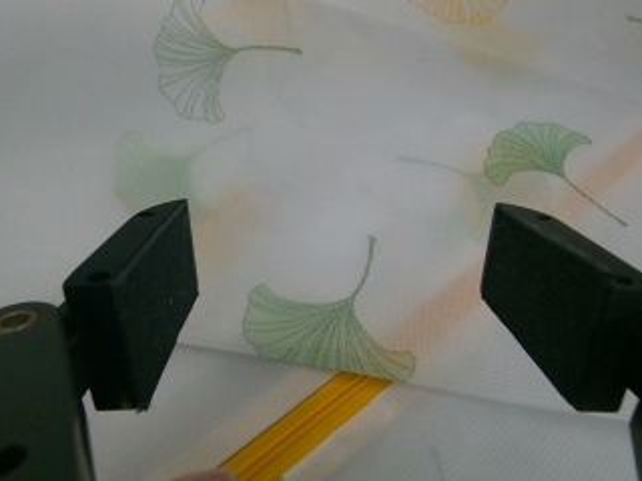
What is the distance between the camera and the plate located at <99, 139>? Not visible.
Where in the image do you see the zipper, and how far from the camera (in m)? <307, 425>, 0.121 metres
